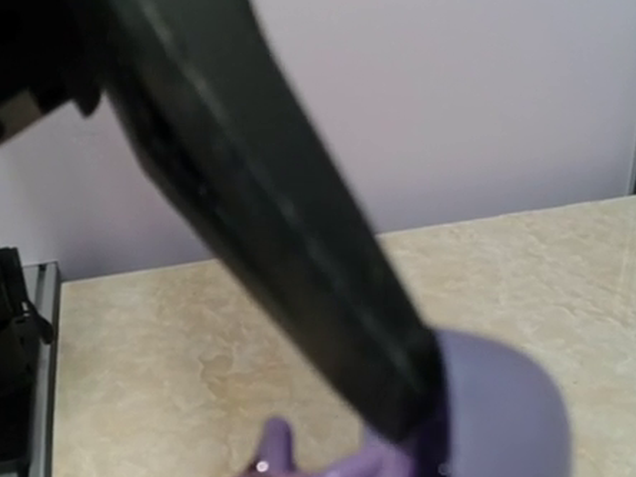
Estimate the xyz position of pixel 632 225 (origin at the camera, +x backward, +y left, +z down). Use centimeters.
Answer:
(-79.4, -35.4, -1.6)

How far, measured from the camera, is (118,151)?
721 mm

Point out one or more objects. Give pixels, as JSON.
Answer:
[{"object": "purple charging case", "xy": [499, 461]}]

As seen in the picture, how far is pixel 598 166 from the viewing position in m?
0.906

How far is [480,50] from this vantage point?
0.788m

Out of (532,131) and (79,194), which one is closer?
(79,194)

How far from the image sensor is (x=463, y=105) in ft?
2.660

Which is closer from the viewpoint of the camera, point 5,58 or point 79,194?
point 5,58

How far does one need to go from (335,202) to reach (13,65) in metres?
0.069

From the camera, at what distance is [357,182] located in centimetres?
81.6

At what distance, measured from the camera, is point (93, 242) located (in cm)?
75.7

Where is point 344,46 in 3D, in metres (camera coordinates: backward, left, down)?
(-0.742, -0.028, -0.197)

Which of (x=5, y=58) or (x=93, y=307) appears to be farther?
(x=93, y=307)

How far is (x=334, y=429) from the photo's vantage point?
511 mm

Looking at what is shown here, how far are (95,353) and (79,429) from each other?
0.099 metres

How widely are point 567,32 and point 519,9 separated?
74 mm

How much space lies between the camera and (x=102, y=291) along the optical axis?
0.694 metres

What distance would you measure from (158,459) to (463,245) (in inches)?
15.98
